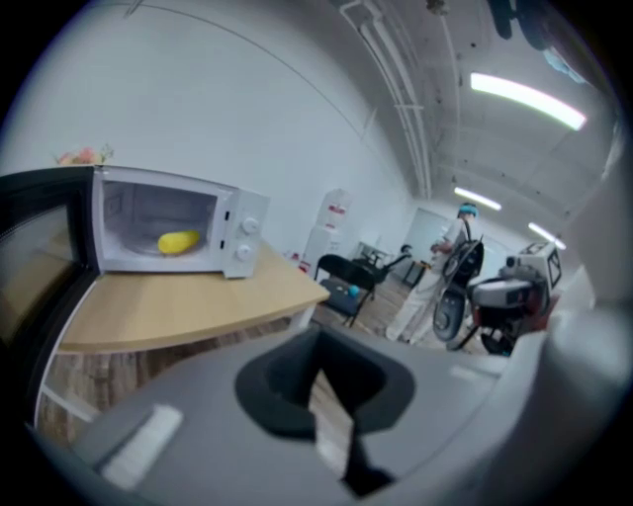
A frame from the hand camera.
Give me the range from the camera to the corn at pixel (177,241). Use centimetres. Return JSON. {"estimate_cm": 28.7}
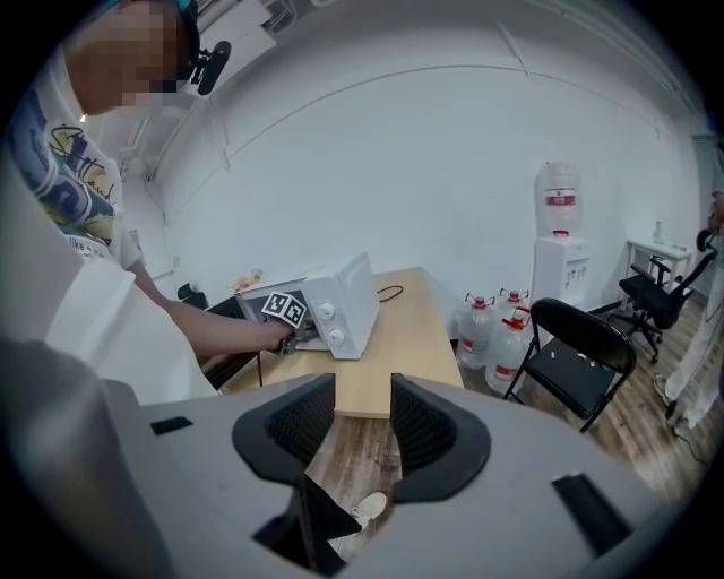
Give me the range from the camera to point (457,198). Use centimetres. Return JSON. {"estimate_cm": 90.4}
